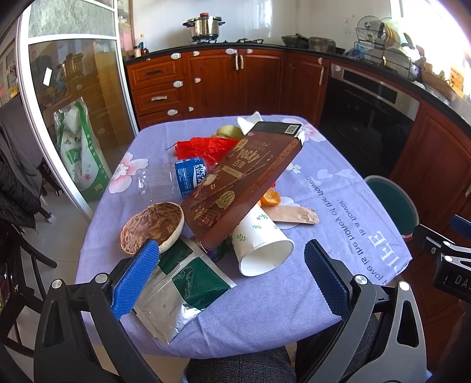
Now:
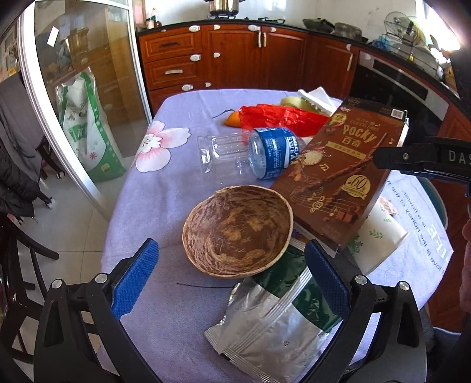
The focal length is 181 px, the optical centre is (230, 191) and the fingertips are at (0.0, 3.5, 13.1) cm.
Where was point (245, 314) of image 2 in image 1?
[148, 284]
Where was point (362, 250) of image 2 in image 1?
[235, 250]
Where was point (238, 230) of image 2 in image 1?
[159, 233]
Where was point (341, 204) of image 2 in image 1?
[210, 214]
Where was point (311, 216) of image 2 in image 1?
[193, 222]
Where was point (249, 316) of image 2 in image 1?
[149, 285]
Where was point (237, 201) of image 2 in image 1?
[161, 213]
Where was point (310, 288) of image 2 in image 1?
[185, 271]
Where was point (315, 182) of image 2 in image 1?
[203, 198]
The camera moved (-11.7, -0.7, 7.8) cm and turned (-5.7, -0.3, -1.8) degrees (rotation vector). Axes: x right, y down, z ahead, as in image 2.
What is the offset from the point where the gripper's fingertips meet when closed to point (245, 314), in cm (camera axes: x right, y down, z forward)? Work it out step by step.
Match in image 1: (148, 284)
Lens distortion: too large to triangulate
Depth: about 12.2 cm
Right of the camera: about 1.2 cm
Down from the camera: about 10.0 cm
From the fingertips = (right, down, depth) - fingertips = (1.2, 10.0, 12.2) - (0.0, 3.5, 13.1) = (1.2, 6.5, -0.9) cm
Is that point where the fingertips would close? no
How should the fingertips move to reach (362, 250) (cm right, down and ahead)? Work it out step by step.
Match in image 1: (235, 250)
Lens distortion: too large to triangulate
Depth: about 12.7 cm
Right of the camera: about 12.2 cm
Down from the camera: about 5.5 cm
From the fingertips = (right, down, depth) - fingertips = (12.2, 5.5, 12.7) - (0.0, 3.5, 13.1) = (12.2, 2.0, -0.4) cm
Is that point where the fingertips would close? no
